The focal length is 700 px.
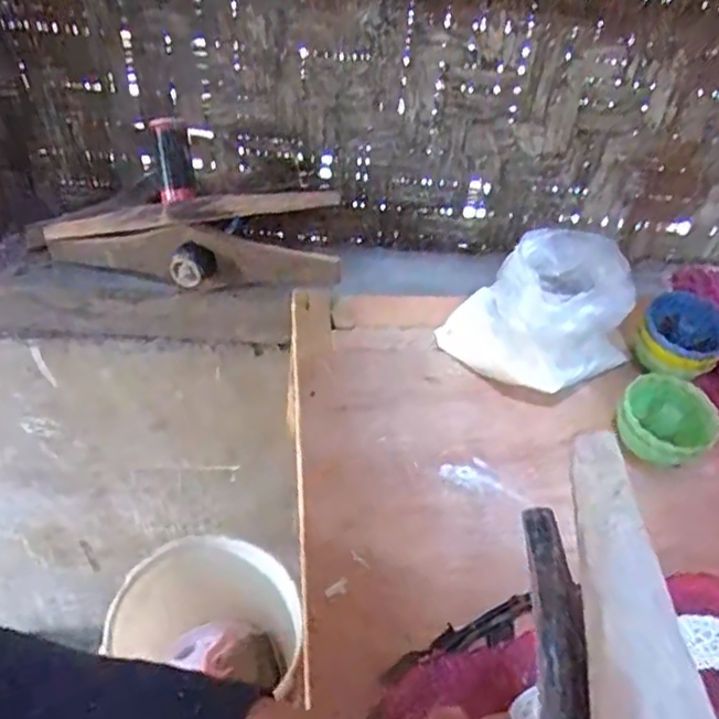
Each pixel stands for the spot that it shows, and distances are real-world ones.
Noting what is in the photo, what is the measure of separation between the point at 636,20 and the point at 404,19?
21.7 cm

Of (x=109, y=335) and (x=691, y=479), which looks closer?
(x=691, y=479)

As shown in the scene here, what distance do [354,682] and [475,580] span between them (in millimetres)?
96

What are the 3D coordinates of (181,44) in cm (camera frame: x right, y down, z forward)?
(-16.4, -29.0, 64.2)

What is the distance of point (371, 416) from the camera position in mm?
479

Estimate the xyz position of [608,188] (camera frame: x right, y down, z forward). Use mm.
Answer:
(274, -189, 766)

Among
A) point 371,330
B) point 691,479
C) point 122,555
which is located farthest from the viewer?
point 122,555

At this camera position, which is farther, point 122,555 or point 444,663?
point 122,555

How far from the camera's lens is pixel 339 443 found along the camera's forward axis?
0.461 metres

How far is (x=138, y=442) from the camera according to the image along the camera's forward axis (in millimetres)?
854

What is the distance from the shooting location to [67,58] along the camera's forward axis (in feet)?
2.329

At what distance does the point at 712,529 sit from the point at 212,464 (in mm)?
597

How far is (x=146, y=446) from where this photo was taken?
0.857m

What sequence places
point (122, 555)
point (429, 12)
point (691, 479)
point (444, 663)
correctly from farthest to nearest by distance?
point (122, 555)
point (429, 12)
point (691, 479)
point (444, 663)

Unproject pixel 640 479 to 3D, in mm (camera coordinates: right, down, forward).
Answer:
(188, 80, 465)

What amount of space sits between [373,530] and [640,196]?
0.545 m

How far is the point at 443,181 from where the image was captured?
0.753m

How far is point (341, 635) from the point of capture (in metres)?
0.372

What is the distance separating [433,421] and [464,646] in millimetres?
155

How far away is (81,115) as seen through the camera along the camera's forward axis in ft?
2.235

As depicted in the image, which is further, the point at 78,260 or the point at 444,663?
the point at 78,260

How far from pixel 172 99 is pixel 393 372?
381 mm

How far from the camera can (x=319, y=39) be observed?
2.156 feet
